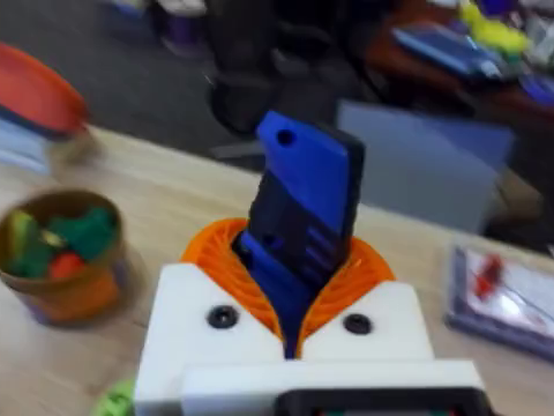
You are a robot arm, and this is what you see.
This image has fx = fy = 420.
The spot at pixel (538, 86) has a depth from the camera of 1.277 meters.
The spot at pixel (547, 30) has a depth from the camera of 1.424 meters.
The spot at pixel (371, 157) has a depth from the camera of 1.587 meters.
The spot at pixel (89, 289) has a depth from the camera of 0.457 meters.
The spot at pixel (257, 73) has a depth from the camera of 1.571 meters.
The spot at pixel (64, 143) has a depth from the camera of 0.676 meters.
